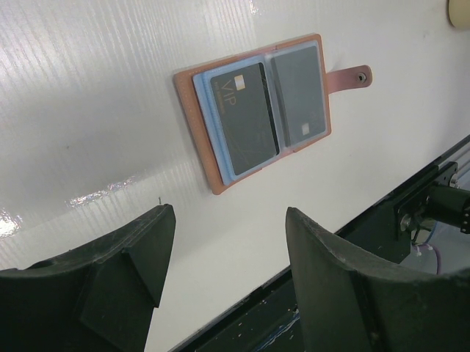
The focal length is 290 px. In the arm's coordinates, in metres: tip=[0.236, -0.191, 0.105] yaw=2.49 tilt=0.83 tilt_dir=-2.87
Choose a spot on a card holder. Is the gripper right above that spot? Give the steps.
Card holder: pixel (257, 105)
Spot straight below the gripper: (166, 172)
Error right in the picture ≈ 0.083 m
Error up in the picture ≈ 0.051 m
Picture right, in the arm's axes = (cos(yaw), sin(yaw)) = (cos(2.49), sin(2.49)) = (-0.795, 0.606)
Picture up, in the arm's axes = (-sin(yaw), cos(yaw)) = (-0.606, -0.795)
Move = error right * picture right + error up * picture up = 0.083 * (-0.795, 0.606) + 0.051 * (-0.606, -0.795) = (-0.097, 0.010) m
New position = tip + move = (0.236, -0.191) + (-0.097, 0.010) = (0.139, -0.181) m
Length of the move = sqrt((-0.097)^2 + 0.010^2) = 0.098 m
Lined up (within 0.02 m)? 0.098 >= 0.02, so no
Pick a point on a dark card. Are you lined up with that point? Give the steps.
Dark card: pixel (240, 89)
Spot straight below the gripper: (166, 172)
Error right in the picture ≈ 0.065 m
Error up in the picture ≈ 0.063 m
Picture right, in the arm's axes = (cos(yaw), sin(yaw)) = (cos(2.49), sin(2.49)) = (-0.795, 0.606)
Picture up, in the arm's axes = (-sin(yaw), cos(yaw)) = (-0.606, -0.795)
Move = error right * picture right + error up * picture up = 0.065 * (-0.795, 0.606) + 0.063 * (-0.606, -0.795) = (-0.090, -0.011) m
New position = tip + move = (0.236, -0.191) + (-0.090, -0.011) = (0.146, -0.202) m
Length of the move = sqrt((-0.090)^2 + (-0.011)^2) = 0.091 m
Lined up (within 0.02 m)? 0.091 >= 0.02, so no
